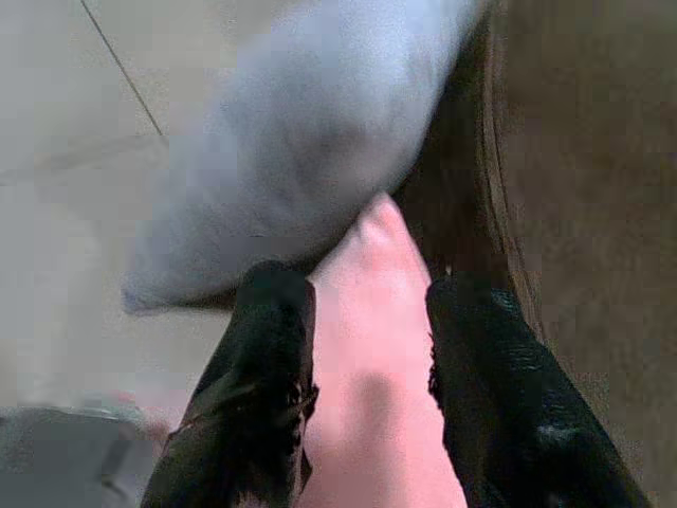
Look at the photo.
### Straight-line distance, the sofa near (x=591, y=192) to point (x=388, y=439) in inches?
It comes to 5.9 inches.

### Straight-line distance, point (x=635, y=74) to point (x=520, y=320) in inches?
It comes to 8.6 inches.

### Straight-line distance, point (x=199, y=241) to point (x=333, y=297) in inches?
It comes to 6.5 inches.

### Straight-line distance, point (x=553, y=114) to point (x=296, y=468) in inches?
It comes to 8.7 inches.

